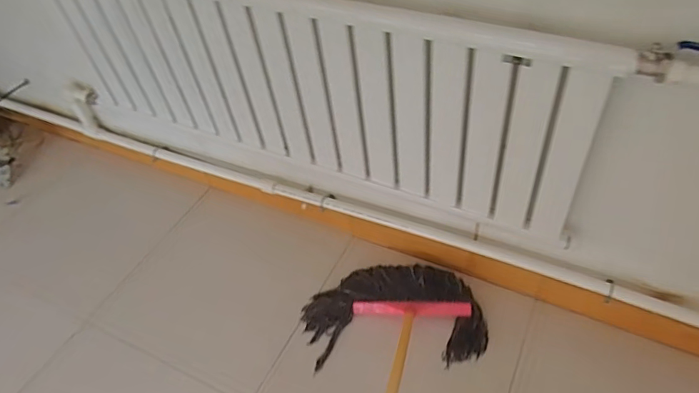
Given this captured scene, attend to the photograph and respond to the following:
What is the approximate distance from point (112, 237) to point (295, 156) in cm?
97.6

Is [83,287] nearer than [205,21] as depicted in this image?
No

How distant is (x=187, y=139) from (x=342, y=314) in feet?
2.665

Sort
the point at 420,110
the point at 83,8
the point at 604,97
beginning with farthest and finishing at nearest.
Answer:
1. the point at 83,8
2. the point at 420,110
3. the point at 604,97

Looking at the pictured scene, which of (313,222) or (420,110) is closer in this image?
(420,110)

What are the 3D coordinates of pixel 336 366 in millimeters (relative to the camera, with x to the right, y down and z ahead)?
(-34, 496, 1452)

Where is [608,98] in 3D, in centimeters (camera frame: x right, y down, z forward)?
(46.1, -17.5, 83.3)

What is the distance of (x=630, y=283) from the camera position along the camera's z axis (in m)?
1.276

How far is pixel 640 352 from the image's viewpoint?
1338 mm

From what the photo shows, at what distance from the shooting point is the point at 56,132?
2.296 meters

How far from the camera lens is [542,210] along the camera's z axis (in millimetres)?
1107

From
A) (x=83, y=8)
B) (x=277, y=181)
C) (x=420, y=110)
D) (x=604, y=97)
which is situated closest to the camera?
(x=604, y=97)

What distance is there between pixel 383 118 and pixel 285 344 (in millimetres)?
779

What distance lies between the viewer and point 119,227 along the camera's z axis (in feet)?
6.677

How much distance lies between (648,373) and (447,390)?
55.8 cm

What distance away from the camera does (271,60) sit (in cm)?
121.8

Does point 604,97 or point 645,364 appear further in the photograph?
point 645,364

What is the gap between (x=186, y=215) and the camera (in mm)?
1950

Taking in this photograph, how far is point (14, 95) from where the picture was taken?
227.3cm

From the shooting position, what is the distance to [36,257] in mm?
2071

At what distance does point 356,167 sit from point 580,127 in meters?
0.613

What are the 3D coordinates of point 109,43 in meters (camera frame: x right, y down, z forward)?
(-0.731, -0.470, 1.546)

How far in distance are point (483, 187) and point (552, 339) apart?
54.6 centimetres
